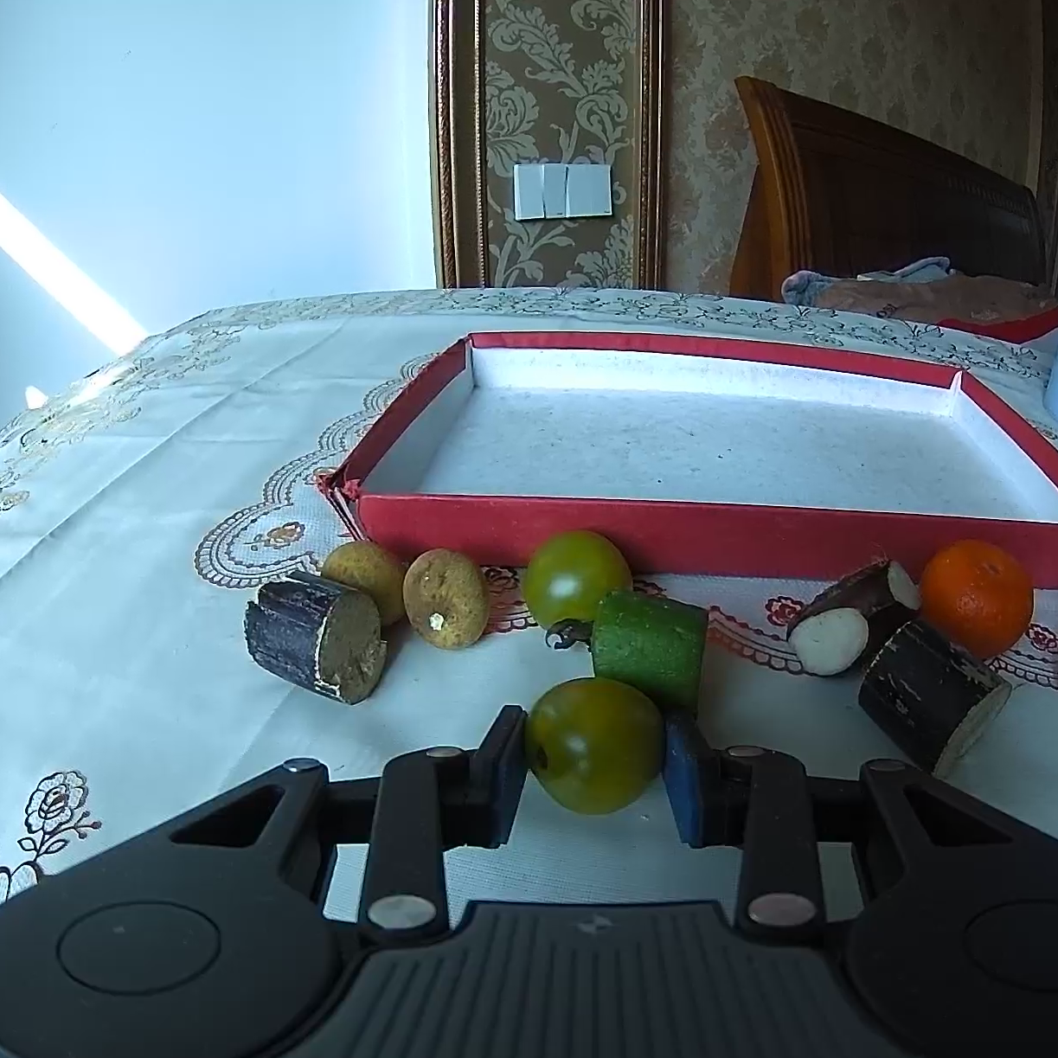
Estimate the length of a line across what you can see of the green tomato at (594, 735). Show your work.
True span ~ 3.2 cm
Edge pixels: (594, 677), (594, 814)
Apparent span = 814 - 677 = 137 px
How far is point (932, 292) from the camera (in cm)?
117.1
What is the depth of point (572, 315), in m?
0.532
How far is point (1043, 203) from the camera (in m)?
1.968
